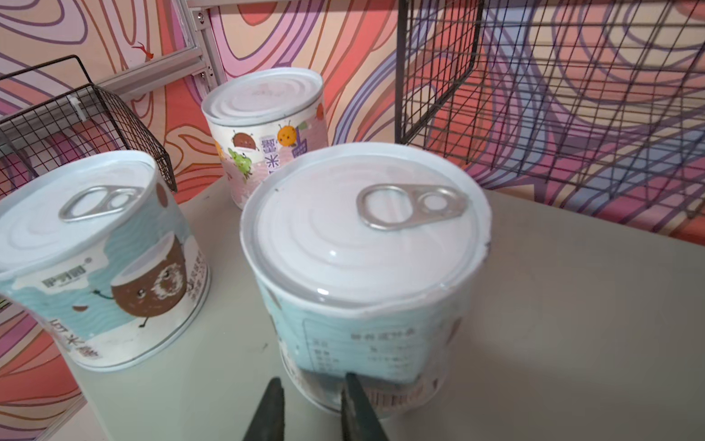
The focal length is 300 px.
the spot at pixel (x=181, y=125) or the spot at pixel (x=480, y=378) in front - The spot at pixel (x=480, y=378)
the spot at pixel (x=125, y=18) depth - 396 millimeters
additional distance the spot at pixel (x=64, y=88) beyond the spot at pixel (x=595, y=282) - 205 millimeters
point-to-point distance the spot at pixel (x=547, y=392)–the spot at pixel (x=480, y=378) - 21 millimeters
